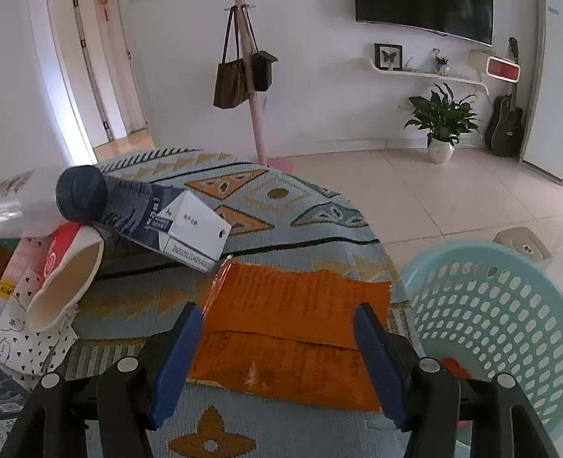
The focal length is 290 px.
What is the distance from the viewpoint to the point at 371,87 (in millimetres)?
1591

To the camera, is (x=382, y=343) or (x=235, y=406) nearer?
(x=382, y=343)

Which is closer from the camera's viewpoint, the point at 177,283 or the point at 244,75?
the point at 177,283

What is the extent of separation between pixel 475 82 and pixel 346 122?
1.049 metres

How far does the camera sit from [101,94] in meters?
2.477

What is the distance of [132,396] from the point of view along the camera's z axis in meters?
0.059

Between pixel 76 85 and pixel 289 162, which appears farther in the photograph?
pixel 76 85

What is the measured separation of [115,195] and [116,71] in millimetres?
3390

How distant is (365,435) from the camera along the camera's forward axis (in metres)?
0.105

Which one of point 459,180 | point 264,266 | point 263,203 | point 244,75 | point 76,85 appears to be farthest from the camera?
point 76,85

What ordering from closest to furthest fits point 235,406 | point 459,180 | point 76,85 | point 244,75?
point 235,406
point 244,75
point 459,180
point 76,85

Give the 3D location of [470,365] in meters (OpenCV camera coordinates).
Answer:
(0.315, 0.222, 0.356)

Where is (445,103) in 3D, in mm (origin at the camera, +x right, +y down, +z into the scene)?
(1059, -819, 1491)

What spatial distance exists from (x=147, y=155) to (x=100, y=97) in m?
3.176

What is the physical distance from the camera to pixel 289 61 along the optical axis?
146.2 cm

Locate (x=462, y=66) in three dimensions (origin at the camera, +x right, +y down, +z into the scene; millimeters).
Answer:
(1275, -1164, 1467)

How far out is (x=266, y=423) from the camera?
114 mm

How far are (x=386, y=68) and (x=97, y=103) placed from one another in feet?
9.757

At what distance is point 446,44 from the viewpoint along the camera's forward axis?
1.375m

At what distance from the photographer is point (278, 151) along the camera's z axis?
1.840m

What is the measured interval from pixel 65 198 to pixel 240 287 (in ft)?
0.432

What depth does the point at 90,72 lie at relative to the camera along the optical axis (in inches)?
89.57

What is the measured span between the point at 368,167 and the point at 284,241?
1623 mm
